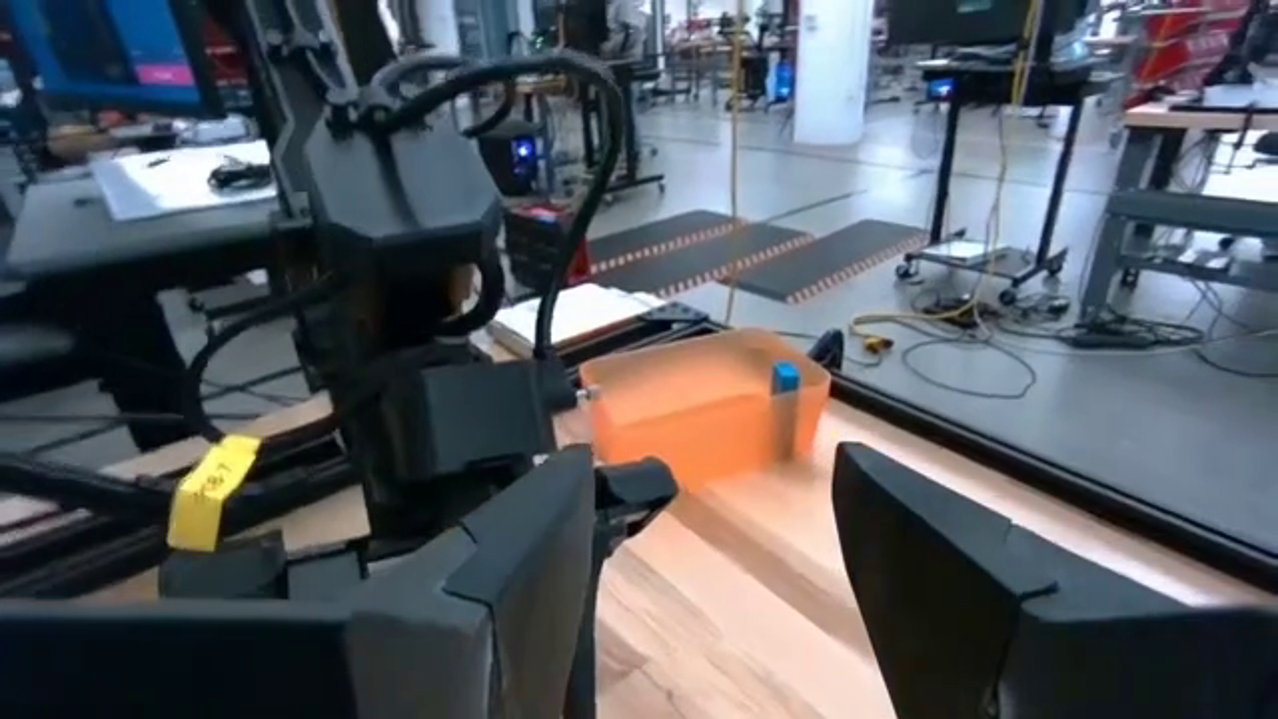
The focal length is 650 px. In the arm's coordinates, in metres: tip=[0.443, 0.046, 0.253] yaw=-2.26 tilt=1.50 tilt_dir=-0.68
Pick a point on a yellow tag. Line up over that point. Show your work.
Yellow tag: at (210, 490)
Spot straight below the gripper: below the image
Gap right in the image ≈ -0.147 m
Gap up in the image ≈ 0.065 m
Image right, in the arm's axes = (cos(yaw), sin(yaw)) = (cos(-2.26), sin(-2.26)) = (-0.636, -0.772)
Image up, in the arm's axes = (-sin(yaw), cos(yaw)) = (0.772, -0.636)
Move = gap right × image right + gap up × image up = -0.147 × (-0.636, -0.772) + 0.065 × (0.772, -0.636) = (0.144, 0.072) m
Goal = tip + move = (0.443, 0.046) + (0.144, 0.072) = (0.587, 0.118) m
Distance to move = √(0.144² + 0.072²) = 0.161 m
Lined up to begin with (within 0.02 m)? 0.161 ≥ 0.02, so no
